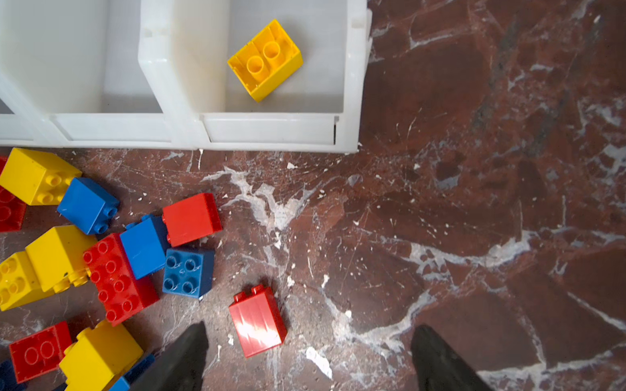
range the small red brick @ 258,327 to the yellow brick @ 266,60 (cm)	19
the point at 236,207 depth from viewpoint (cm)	23
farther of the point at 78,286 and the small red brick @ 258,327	point at 78,286
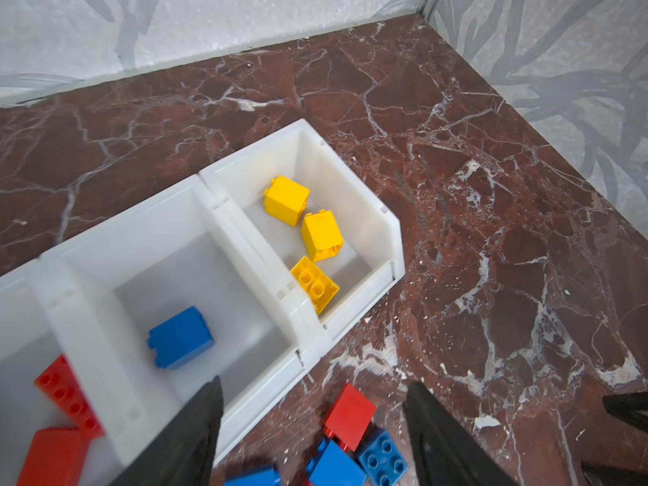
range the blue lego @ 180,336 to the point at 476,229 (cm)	37
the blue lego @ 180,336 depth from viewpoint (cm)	22
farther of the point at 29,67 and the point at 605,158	point at 605,158
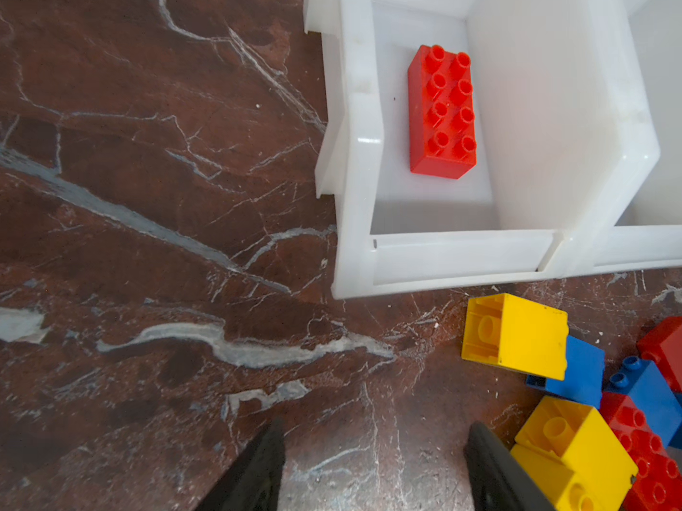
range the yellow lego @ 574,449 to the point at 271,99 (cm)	22
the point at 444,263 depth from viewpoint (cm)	14
